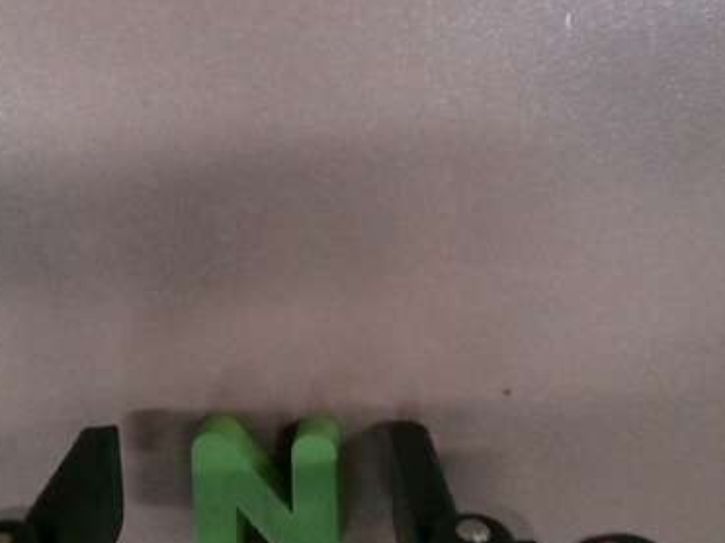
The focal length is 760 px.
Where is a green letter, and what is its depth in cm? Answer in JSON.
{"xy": [235, 479], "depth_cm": 14.6}
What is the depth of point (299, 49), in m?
0.148
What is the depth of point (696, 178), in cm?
14.3
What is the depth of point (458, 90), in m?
0.145
